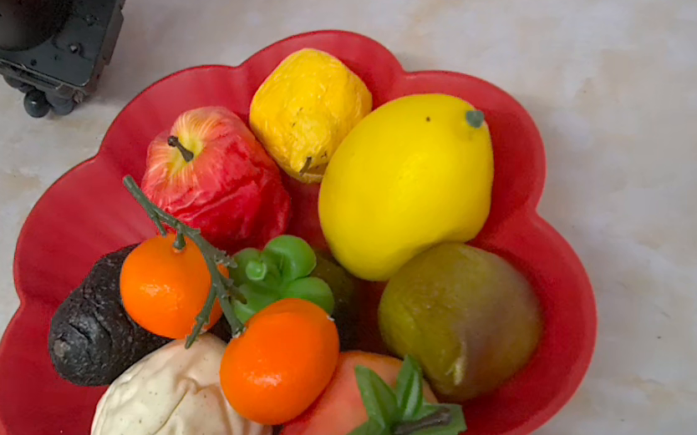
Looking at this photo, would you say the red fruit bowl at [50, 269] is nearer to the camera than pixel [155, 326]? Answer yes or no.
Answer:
no
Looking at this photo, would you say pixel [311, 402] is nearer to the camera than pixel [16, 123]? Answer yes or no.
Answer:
yes
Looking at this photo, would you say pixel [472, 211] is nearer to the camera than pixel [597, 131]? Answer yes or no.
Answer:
yes
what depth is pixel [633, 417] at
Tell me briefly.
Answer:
Around 24.3 cm.
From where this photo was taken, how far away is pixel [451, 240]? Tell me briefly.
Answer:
Looks like 23.2 cm.
